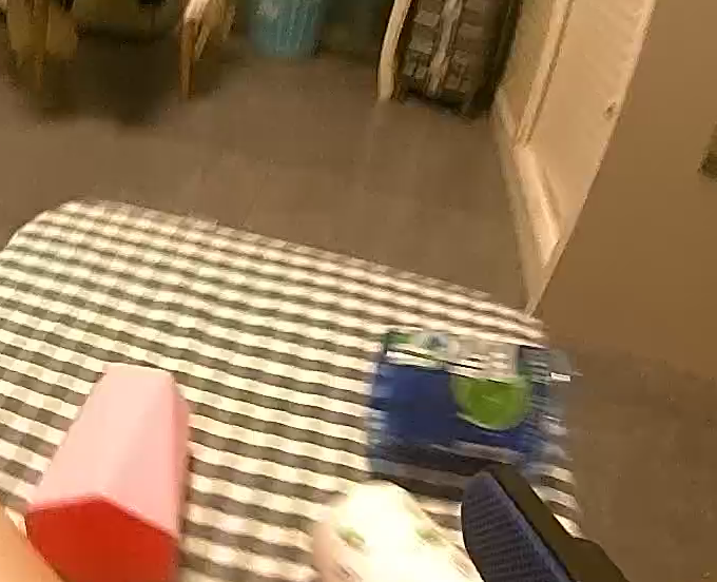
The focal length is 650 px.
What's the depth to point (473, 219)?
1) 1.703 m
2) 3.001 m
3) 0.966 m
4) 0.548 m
1
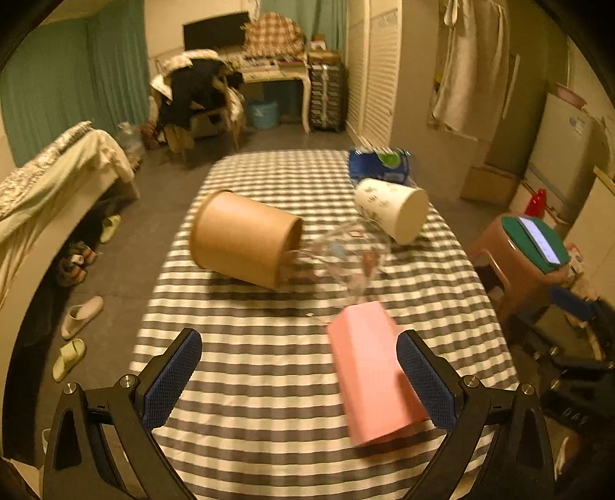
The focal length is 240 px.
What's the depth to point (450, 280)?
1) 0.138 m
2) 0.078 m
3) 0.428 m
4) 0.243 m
4
